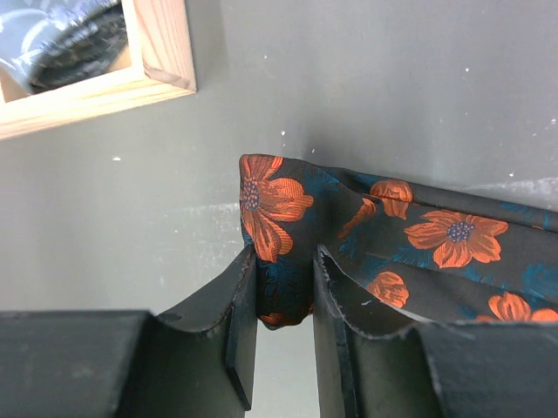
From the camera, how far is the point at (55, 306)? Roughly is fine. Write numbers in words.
Twelve inches

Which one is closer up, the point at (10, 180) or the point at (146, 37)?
The point at (146, 37)

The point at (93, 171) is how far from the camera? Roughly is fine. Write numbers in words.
Ten inches

